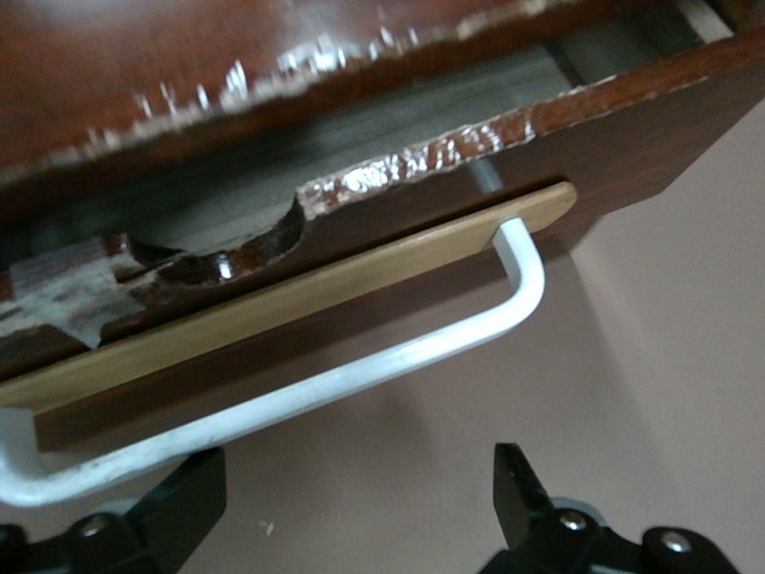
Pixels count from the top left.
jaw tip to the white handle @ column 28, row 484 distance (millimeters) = 97
